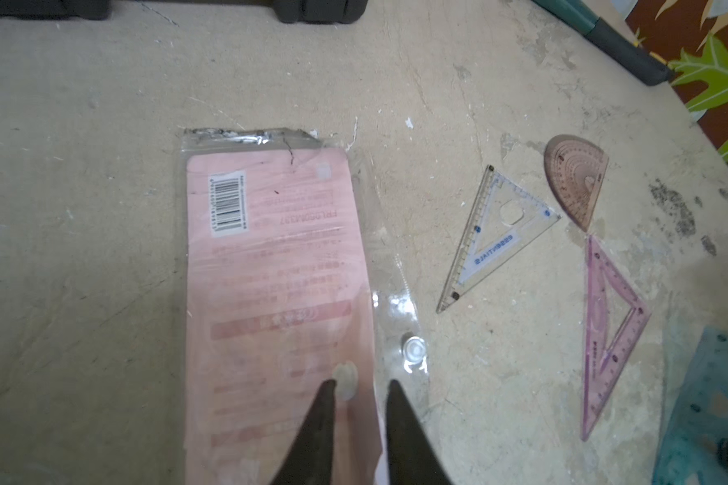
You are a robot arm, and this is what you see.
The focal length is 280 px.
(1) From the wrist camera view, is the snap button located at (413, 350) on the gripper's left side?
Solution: no
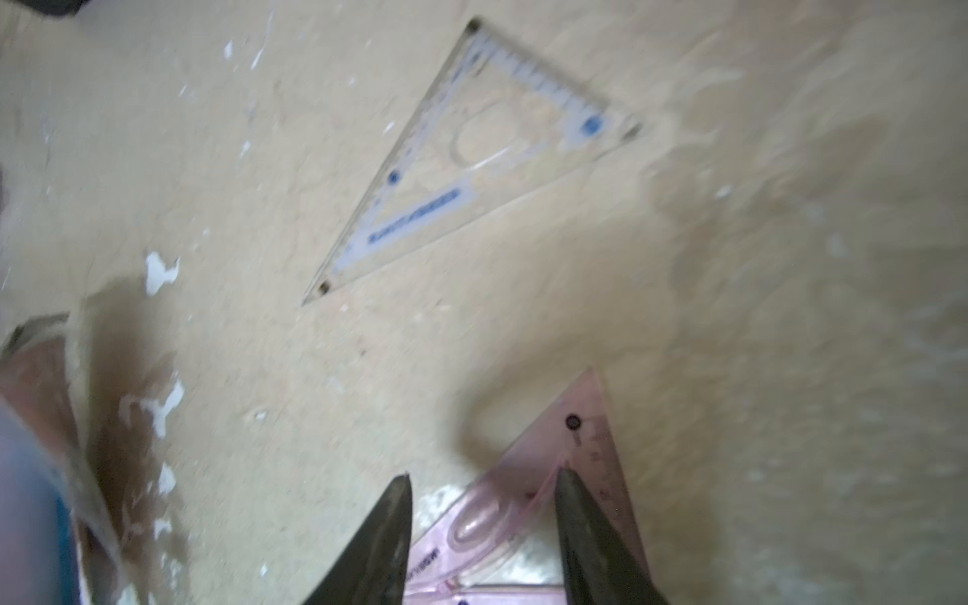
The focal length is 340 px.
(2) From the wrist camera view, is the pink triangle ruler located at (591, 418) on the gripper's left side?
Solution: no
